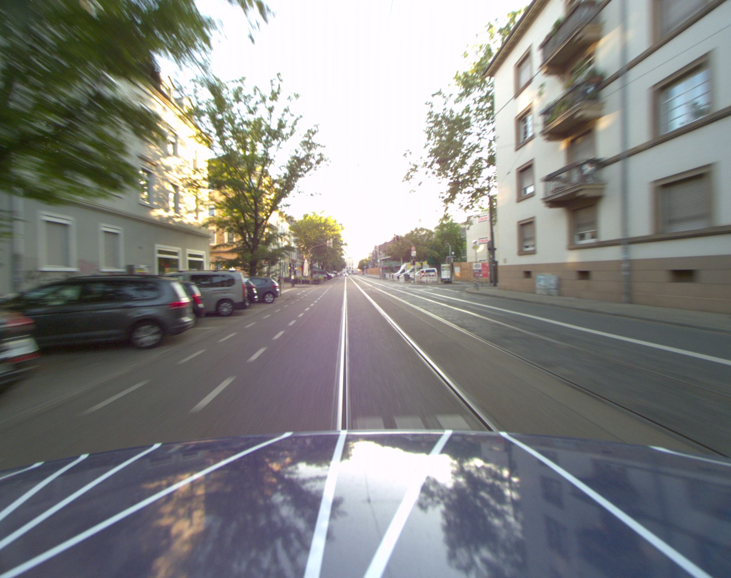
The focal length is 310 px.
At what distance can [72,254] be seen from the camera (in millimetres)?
11170

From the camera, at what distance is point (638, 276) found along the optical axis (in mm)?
11866

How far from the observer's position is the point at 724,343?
7.22 metres

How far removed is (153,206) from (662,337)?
21.1m

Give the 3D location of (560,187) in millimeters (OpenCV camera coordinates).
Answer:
(8589, -4509, 14274)

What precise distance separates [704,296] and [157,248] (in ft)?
74.7

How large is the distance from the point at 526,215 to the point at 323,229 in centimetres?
3694

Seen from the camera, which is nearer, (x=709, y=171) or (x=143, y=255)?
(x=709, y=171)

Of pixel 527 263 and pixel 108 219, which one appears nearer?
pixel 108 219

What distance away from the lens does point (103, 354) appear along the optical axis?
6647mm

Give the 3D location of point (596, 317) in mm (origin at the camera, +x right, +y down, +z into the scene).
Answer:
(7506, 914, 10827)

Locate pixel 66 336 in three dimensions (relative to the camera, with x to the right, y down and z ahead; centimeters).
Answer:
(-603, 96, 584)

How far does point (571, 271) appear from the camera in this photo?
15169mm

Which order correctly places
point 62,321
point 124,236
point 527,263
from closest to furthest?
point 62,321 → point 124,236 → point 527,263

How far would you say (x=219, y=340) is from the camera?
8197mm

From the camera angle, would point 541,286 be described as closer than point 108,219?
No

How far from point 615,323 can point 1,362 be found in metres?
13.1

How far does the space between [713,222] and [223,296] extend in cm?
1567

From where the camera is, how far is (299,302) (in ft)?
62.7

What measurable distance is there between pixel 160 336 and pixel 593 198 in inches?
630

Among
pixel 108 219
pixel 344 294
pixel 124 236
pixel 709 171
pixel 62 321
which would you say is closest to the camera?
pixel 62 321

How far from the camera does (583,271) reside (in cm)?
1446

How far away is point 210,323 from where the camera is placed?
10756mm
